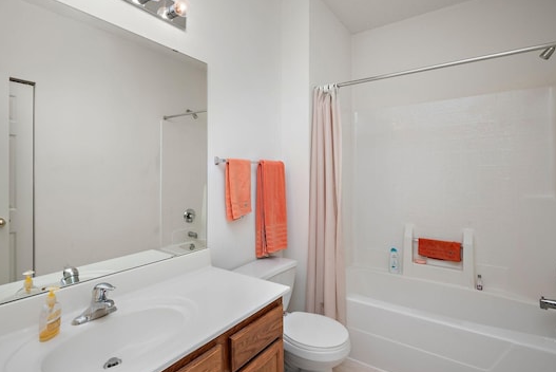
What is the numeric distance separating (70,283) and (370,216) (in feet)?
7.63

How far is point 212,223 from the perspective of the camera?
1693 millimetres

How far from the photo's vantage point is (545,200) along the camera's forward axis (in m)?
2.06

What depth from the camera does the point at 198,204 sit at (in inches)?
63.3

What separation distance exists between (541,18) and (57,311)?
10.7 feet

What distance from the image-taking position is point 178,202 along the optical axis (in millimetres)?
1501

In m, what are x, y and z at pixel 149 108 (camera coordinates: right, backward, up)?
(-0.61, -1.35, 0.37)

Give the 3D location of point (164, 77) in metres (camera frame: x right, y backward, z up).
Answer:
(-0.57, -1.41, 0.54)

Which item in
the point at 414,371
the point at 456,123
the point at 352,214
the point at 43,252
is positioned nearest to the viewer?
the point at 43,252

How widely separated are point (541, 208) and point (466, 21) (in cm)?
154

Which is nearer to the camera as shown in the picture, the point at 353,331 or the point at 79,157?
the point at 79,157

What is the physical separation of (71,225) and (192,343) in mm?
662

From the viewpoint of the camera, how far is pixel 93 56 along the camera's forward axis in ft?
3.74

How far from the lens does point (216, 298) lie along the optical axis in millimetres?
1200

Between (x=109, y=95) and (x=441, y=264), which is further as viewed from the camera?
(x=441, y=264)

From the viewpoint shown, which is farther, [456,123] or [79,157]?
[456,123]

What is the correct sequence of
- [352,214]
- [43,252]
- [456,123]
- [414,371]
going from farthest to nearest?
1. [352,214]
2. [456,123]
3. [414,371]
4. [43,252]

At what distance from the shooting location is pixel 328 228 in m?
2.07

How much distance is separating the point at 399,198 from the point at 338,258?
94 cm

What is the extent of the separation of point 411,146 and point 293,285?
1553 millimetres

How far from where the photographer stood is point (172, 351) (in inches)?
32.7

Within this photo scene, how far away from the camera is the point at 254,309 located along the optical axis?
1.11 metres

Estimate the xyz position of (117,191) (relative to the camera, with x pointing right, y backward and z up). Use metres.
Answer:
(-0.69, -1.25, -0.02)
